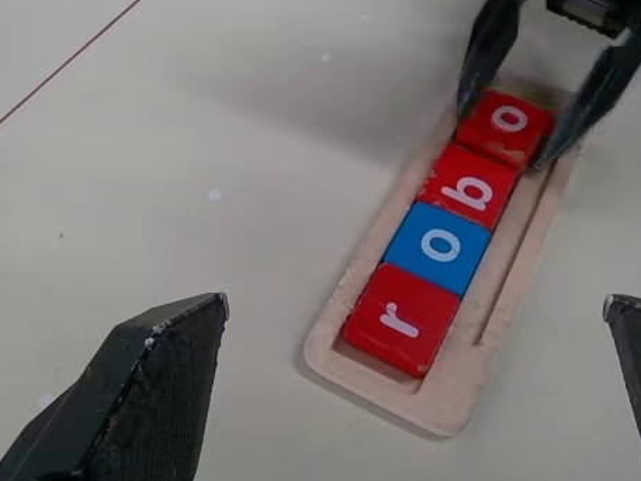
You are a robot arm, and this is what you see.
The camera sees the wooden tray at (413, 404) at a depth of 16.9 centimeters.
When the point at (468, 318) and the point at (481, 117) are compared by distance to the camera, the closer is the point at (468, 318).
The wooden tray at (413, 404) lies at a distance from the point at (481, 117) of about 12.2 centimeters.
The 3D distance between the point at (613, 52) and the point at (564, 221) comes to 6.6 centimeters.
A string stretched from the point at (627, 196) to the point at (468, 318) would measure 8.7 centimeters.
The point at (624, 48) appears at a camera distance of 20.1 centimeters.
